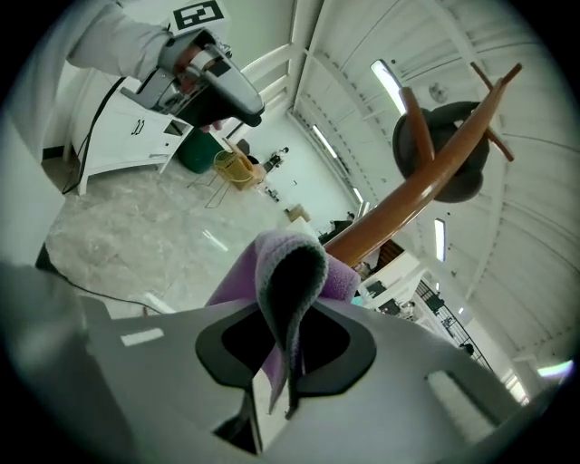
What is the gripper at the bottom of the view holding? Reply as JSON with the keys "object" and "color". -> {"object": "cloth", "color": "purple"}
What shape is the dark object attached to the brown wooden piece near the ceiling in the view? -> Roughly round
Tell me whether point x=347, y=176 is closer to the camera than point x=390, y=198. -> no
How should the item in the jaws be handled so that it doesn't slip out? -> Keep the jaws firmly closed on the folded part and move it smoothly.
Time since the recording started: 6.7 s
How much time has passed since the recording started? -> 6.7 seconds have passed since the recording started.
